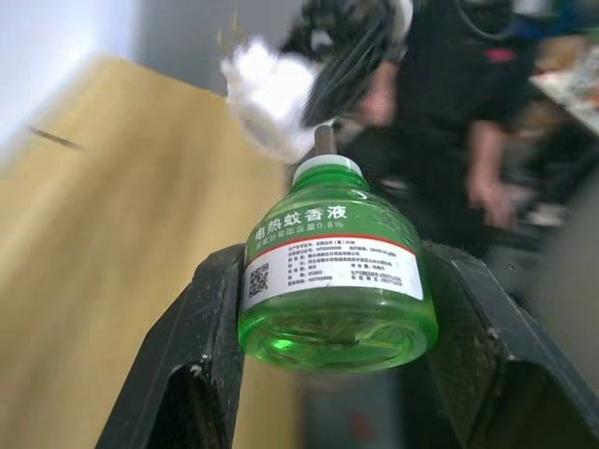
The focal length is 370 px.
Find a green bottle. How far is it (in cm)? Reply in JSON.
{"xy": [338, 301], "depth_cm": 6.4}
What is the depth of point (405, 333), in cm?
7.1
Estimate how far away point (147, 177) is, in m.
0.41
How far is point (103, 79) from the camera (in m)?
0.49
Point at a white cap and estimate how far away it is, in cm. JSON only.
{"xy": [328, 159], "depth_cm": 9.8}
